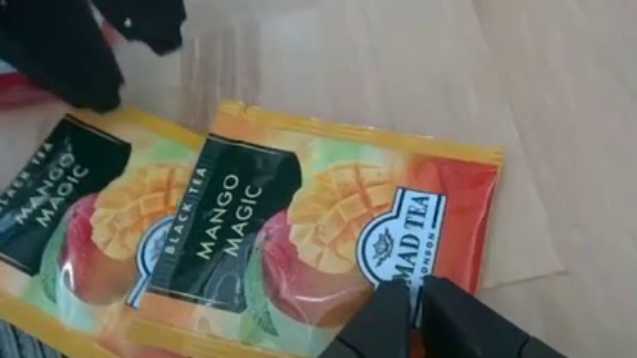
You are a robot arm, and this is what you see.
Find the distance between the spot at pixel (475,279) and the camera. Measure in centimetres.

roughly 10 centimetres

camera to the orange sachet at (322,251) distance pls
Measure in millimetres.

roughly 109 millimetres

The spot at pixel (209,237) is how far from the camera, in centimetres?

roughly 12 centimetres

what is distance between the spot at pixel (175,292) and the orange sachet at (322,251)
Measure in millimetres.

roughly 34 millimetres

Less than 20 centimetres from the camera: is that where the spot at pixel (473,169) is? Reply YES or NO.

YES

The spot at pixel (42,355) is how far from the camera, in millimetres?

roughly 114 millimetres

